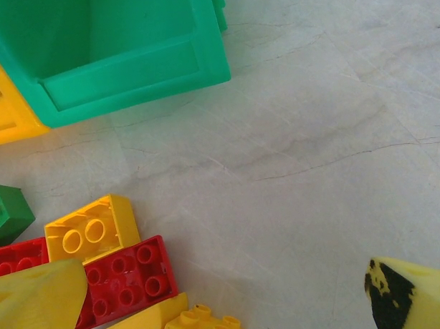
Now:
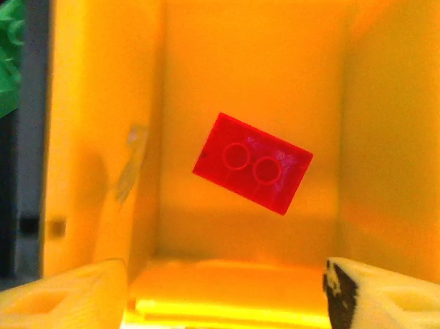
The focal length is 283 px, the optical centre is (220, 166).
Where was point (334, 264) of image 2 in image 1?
on the gripper
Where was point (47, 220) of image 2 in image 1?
out of view
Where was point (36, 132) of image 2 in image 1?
out of view
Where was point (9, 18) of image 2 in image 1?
out of view
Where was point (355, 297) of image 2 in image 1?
on the gripper
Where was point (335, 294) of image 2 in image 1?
on the gripper
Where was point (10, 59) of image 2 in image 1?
out of view
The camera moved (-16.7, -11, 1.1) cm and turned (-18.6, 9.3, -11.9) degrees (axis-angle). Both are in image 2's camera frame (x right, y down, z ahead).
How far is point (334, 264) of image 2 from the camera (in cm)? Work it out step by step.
In image 1: it moves with the camera, so can't triangulate
Estimated depth ~ 8.6 cm
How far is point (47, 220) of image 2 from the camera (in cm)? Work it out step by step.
In image 1: out of view, so can't triangulate
Estimated depth ~ 8.4 cm
